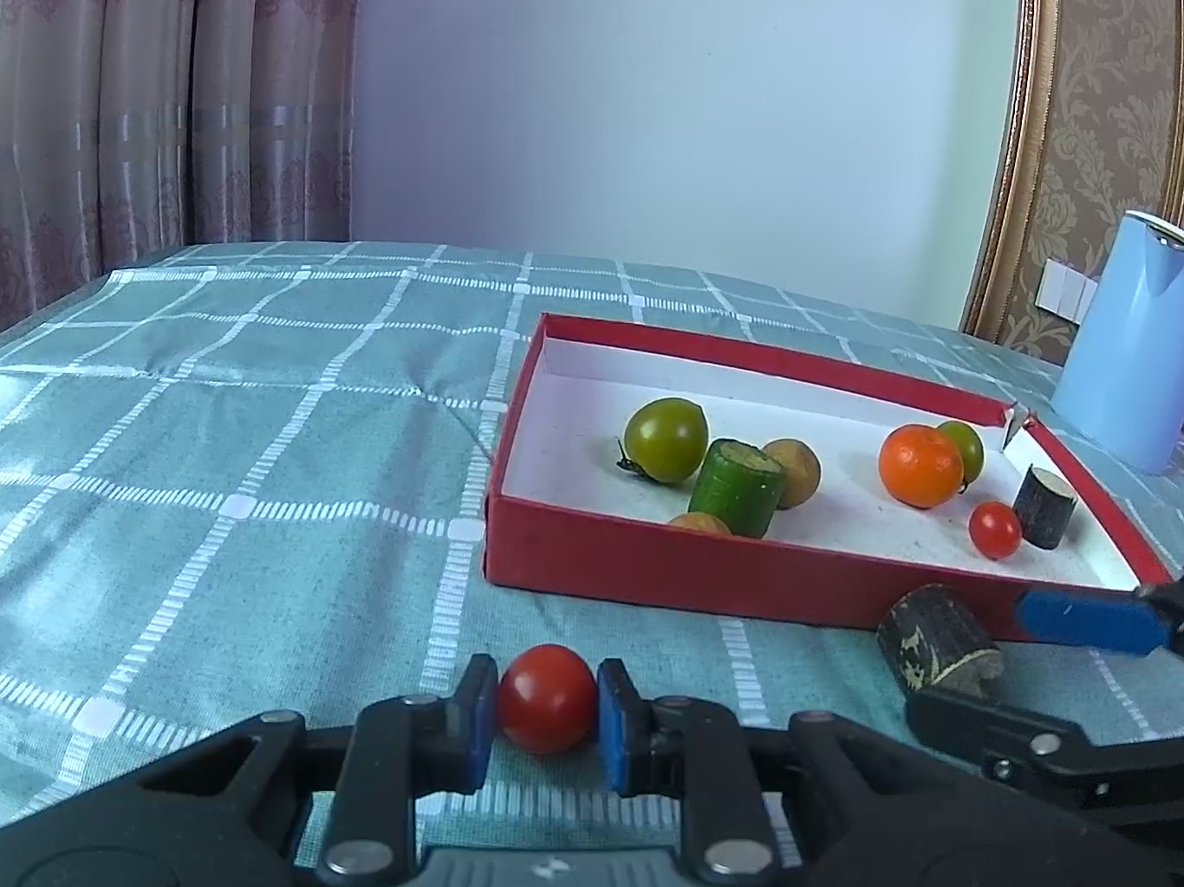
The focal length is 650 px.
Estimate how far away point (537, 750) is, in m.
0.14
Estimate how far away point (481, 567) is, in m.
0.22
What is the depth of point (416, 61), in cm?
102.3
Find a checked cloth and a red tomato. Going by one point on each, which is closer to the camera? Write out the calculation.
Checked cloth: pixel (221, 451), depth: about 25.7 cm
Red tomato: pixel (547, 697), depth: about 14.0 cm
Comparison: 14.0 < 25.7
Closer to the camera: red tomato
